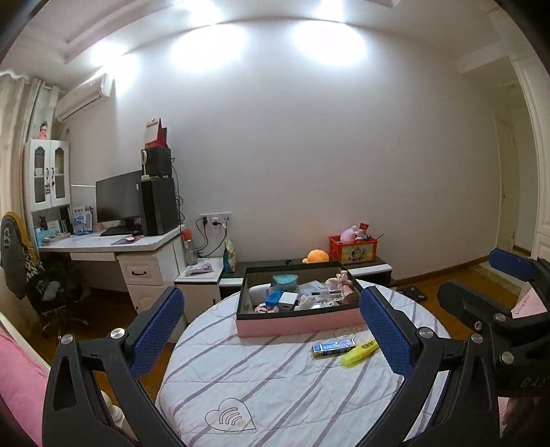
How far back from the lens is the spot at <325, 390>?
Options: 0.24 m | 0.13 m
0.24 m
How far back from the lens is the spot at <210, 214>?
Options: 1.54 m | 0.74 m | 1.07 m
1.54 m
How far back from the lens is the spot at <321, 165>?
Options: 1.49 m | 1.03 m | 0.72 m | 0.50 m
1.49 m
